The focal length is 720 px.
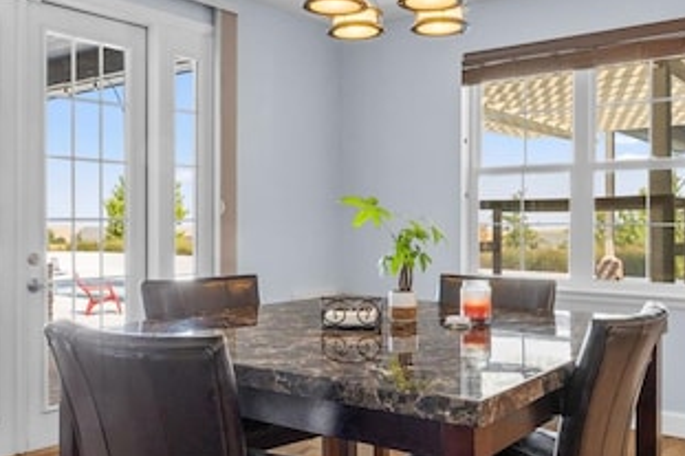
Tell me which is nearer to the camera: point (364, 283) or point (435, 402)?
point (435, 402)

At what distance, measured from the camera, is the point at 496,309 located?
8.24 ft

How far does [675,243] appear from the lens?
386 cm

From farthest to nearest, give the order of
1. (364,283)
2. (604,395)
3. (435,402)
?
(364,283) > (604,395) > (435,402)

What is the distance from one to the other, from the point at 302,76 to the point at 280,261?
126 cm

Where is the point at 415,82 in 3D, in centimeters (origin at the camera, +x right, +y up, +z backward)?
(49, 97, -480)

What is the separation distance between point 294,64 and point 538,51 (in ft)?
5.25

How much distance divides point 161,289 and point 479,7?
2952 millimetres

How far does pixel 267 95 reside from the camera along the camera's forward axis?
466cm

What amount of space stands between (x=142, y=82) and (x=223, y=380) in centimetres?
307

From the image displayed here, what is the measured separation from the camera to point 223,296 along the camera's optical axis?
8.80 feet

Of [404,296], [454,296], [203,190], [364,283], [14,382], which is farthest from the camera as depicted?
[364,283]

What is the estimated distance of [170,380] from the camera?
50.8 inches

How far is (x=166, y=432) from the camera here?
133cm

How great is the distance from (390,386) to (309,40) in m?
3.95

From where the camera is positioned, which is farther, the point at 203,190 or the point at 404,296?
the point at 203,190

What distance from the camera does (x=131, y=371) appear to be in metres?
1.33

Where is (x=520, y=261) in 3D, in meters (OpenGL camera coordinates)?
(1.11, -0.20, -4.42)

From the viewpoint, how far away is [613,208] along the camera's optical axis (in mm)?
4078

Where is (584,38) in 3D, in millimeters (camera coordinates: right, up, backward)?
(1389, 1082, -4075)

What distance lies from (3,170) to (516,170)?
9.33 feet

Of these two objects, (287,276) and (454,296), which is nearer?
(454,296)

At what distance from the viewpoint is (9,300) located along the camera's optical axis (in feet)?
11.4
